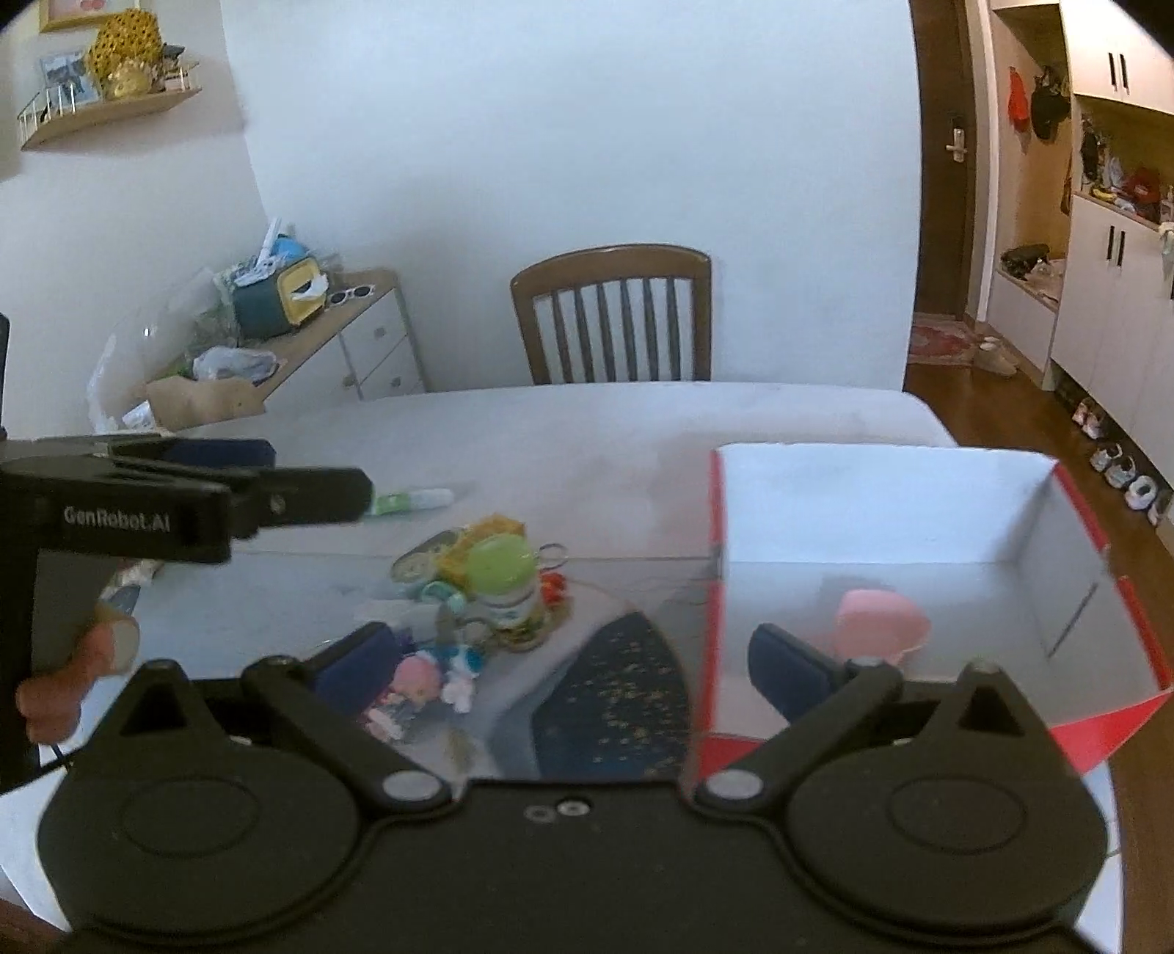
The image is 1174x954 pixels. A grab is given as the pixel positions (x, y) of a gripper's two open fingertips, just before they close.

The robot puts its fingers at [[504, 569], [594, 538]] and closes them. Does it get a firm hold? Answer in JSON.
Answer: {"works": false, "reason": "finger_hits_object"}

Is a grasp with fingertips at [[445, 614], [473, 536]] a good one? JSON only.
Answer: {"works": false, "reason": "misses"}

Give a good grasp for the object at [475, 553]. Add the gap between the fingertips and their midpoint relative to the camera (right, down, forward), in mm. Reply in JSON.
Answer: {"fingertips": [[460, 602], [554, 570]], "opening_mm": 68, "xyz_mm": [-46, 58, 364]}

